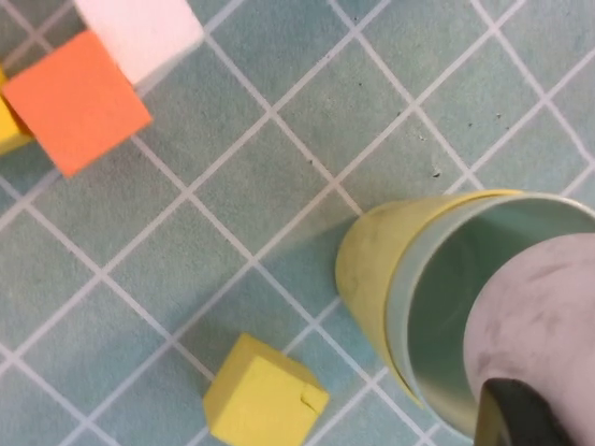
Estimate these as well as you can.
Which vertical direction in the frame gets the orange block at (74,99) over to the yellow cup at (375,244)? Down
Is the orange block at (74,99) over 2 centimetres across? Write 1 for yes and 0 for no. 1
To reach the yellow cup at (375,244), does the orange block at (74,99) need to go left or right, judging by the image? Right
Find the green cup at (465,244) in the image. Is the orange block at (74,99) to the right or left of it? Left
